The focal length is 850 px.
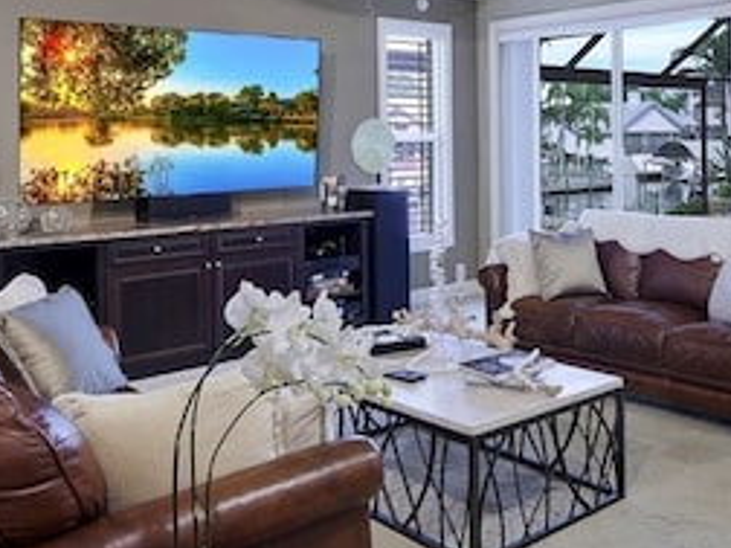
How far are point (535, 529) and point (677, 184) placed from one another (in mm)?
3860

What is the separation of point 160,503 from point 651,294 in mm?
3404

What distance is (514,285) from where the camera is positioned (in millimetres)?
4877

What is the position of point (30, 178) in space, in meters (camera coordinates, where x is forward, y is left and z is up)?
(5.66, 1.92, 0.62)

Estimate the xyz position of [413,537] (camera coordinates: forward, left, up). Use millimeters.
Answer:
(3192, -201, -914)

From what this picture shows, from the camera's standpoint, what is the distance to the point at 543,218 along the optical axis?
722 centimetres

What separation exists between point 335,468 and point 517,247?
10.1 ft

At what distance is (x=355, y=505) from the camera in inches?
83.3

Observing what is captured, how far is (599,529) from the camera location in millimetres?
3082

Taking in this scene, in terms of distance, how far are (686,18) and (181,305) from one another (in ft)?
13.0

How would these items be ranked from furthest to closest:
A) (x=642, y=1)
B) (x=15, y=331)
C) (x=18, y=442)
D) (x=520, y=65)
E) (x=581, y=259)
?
(x=520, y=65)
(x=642, y=1)
(x=581, y=259)
(x=15, y=331)
(x=18, y=442)

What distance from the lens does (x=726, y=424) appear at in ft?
13.0

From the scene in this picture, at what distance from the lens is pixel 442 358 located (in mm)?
3703

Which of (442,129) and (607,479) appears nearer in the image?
(607,479)

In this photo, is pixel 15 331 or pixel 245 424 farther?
pixel 15 331

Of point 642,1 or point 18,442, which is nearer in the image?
point 18,442

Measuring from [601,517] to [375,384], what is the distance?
6.06 feet

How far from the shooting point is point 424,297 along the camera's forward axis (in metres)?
7.42

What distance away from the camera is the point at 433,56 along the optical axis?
286 inches

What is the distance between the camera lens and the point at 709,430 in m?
3.90

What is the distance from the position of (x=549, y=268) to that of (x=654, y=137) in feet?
7.00

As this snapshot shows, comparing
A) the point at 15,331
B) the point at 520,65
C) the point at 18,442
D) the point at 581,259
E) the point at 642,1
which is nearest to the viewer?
the point at 18,442

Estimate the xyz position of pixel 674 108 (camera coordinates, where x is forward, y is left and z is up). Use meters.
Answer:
(6.10, -2.36, 1.26)
